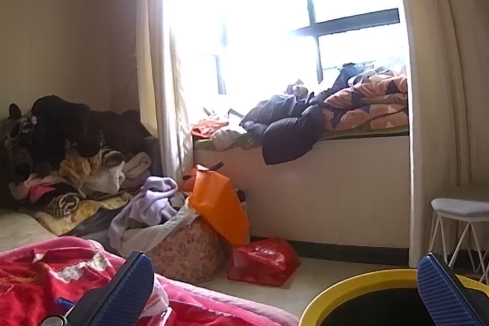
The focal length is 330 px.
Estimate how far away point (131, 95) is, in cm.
239.1
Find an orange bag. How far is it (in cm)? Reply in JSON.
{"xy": [214, 197], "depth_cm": 162.9}
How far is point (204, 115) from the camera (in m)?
2.307
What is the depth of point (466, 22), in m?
1.078
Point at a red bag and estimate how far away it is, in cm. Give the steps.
Location: (266, 261)
Opposite edges: (233, 255), (299, 266)
Span in pixels = sqrt((299 - 233)**2 + (266 - 255)**2) = 67 px
Physical span ~ 34.4 cm
Distance from the camera = focal length * physical span / span in pixels = 330 * 34.4 / 67 = 169.4 cm
